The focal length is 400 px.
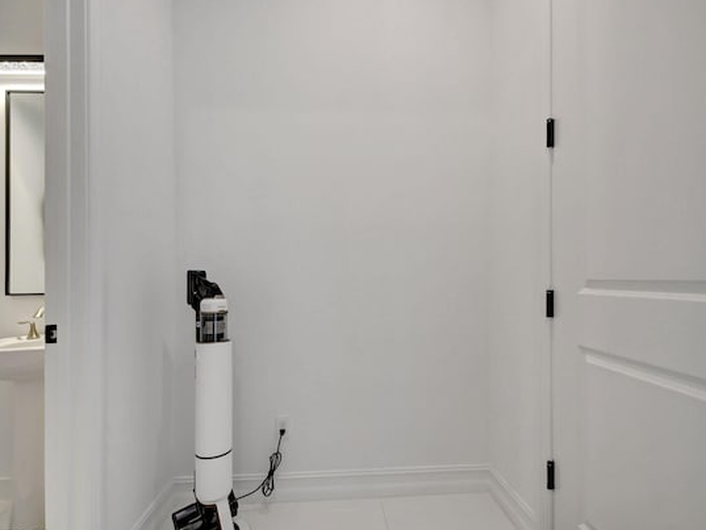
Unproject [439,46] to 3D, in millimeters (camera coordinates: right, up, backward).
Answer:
(455, 1144, -2102)

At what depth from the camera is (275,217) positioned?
2.04 m

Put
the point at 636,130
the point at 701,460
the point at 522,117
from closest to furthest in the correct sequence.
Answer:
the point at 701,460
the point at 636,130
the point at 522,117

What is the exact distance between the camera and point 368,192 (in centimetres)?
207

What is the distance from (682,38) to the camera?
1.02 meters

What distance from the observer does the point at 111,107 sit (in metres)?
1.48

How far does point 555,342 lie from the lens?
5.11 ft

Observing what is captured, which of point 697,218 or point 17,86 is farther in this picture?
point 17,86

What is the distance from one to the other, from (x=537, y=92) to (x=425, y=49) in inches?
28.1

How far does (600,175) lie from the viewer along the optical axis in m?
1.30

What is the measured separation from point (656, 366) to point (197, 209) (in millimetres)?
1931

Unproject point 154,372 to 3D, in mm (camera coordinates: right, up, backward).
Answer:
(-894, -486, -1796)

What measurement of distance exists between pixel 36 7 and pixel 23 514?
2.47m

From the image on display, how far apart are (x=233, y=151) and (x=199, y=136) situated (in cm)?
19

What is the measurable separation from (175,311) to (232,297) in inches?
11.5

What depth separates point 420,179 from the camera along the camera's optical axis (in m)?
2.09

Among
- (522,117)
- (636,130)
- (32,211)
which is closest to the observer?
(636,130)

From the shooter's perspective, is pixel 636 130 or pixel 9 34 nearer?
pixel 636 130

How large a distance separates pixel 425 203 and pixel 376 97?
60cm

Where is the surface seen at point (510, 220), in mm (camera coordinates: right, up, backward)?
(745, 211, -1890)

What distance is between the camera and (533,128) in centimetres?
169

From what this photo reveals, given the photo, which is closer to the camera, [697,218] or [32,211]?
[697,218]

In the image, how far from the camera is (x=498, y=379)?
6.56 ft
